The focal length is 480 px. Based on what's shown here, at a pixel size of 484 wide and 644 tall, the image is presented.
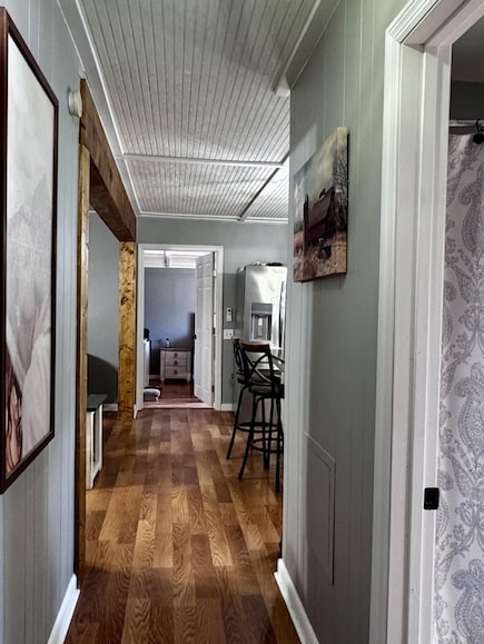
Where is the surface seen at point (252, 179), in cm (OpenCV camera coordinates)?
(9, -124, 424)

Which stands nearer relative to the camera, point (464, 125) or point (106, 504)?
point (464, 125)

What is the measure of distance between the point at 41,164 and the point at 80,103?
0.76 meters

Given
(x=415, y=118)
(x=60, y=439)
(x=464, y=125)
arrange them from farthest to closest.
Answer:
1. (x=60, y=439)
2. (x=464, y=125)
3. (x=415, y=118)

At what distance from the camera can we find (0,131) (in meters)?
1.14

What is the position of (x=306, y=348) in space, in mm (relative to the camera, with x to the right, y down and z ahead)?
(276, 115, 2086)

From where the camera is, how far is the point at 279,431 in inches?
135

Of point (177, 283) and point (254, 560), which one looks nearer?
point (254, 560)

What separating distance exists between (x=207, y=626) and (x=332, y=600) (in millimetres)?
681

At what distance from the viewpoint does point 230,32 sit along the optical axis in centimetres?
197

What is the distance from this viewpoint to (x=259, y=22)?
189 cm

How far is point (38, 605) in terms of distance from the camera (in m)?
1.60

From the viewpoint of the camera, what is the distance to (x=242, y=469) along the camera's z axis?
3.83 m

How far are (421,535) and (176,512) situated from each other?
2235 millimetres

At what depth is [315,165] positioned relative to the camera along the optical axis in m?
1.93

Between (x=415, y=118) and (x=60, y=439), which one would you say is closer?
(x=415, y=118)

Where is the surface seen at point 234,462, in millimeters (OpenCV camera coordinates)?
(-71, 1239, 4269)

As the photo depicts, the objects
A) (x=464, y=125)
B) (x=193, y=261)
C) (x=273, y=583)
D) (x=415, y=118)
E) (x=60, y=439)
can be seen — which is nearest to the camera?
(x=415, y=118)

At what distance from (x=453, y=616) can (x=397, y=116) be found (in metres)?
1.56

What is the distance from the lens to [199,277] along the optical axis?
278 inches

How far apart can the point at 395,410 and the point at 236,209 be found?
15.3 feet

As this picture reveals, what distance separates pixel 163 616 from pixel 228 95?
8.30ft

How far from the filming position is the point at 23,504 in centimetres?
144
